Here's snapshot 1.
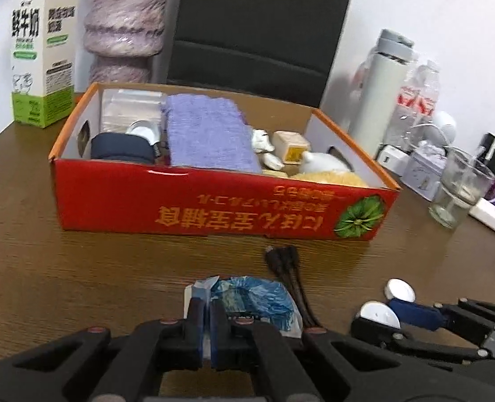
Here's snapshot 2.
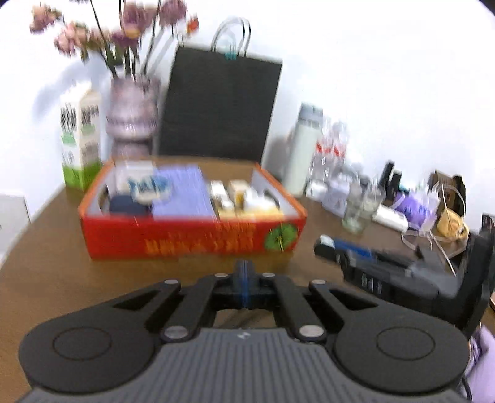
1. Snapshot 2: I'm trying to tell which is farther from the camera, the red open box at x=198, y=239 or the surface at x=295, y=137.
the surface at x=295, y=137
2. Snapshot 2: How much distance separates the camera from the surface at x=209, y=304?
8.1 centimetres or so.
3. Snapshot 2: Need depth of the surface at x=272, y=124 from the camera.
It's 64.2 centimetres away.
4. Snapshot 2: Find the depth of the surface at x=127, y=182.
37.9 centimetres or so.
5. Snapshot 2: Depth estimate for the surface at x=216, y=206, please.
46.0 centimetres, roughly.
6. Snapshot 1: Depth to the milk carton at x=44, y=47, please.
Maybe 33.6 centimetres.
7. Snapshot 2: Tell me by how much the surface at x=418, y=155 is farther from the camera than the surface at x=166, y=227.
Looks like 53.0 centimetres.
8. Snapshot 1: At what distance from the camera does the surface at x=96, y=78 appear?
Its depth is about 46.8 centimetres.
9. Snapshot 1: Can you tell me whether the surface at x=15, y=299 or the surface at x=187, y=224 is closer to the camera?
The surface at x=15, y=299.
